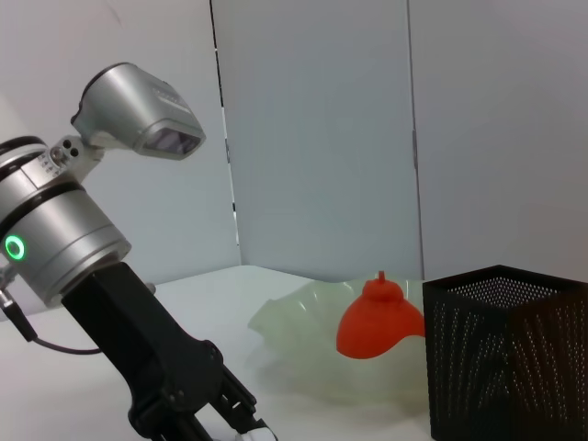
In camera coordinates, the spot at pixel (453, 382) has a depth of 14 inches.
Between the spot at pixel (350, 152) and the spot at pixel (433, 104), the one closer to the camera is the spot at pixel (433, 104).
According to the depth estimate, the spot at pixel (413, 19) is 25 inches from the camera.
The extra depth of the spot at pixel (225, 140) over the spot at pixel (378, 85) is 11 inches.
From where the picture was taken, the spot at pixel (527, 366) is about 13 inches away.
